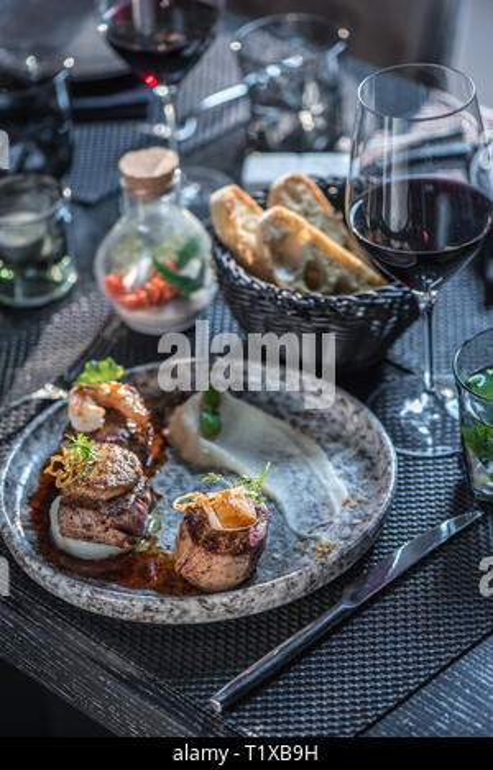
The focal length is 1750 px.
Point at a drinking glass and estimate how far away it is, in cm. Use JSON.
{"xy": [293, 81], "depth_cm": 155.1}
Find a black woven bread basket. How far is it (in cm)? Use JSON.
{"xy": [317, 311], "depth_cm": 125.8}
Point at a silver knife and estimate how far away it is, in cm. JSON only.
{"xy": [340, 609], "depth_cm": 113.7}
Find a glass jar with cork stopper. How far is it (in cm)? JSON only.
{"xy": [155, 250], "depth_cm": 136.9}
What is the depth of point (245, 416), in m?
1.256
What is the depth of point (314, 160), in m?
1.501
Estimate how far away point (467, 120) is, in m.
1.180
